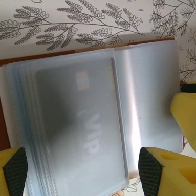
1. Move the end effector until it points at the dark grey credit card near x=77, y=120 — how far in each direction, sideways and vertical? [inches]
left: 0.1 inches, up: 0.1 inches
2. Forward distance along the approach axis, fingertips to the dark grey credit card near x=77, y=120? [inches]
1.0 inches
